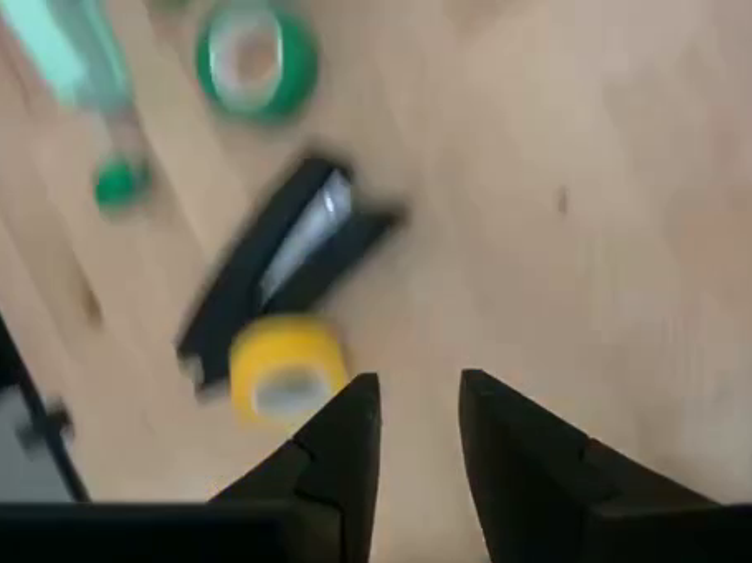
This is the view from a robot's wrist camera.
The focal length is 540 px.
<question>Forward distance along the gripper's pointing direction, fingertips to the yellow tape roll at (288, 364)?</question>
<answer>14 cm</answer>
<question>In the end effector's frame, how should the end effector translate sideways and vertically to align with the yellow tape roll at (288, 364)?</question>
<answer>left: 5 cm, down: 7 cm</answer>
